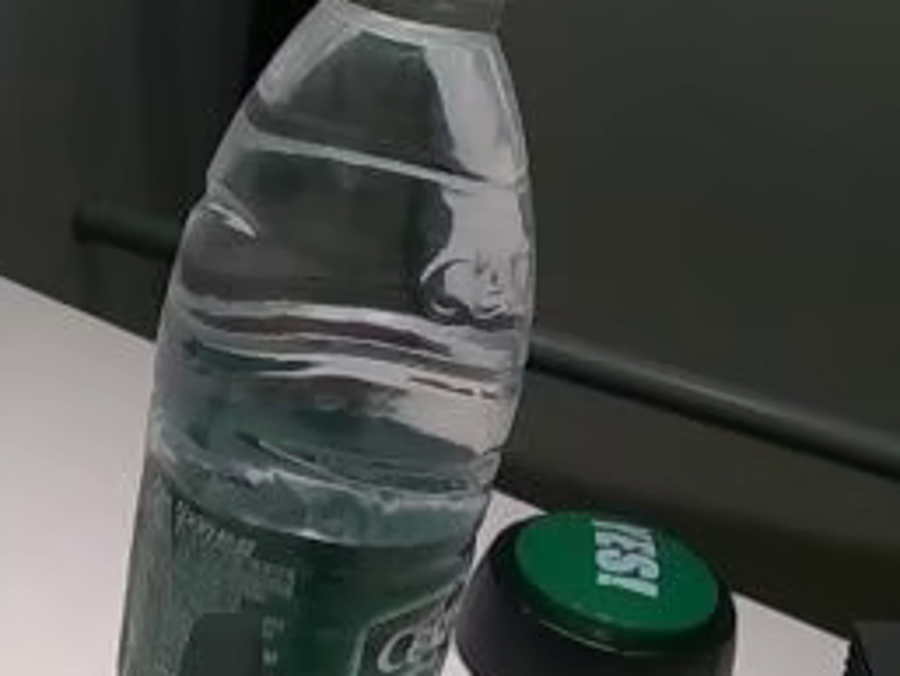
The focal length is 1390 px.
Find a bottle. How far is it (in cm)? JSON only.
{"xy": [334, 439], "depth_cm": 22.8}
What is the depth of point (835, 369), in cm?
94.4
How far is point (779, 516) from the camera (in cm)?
100.2
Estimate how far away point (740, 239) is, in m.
0.927
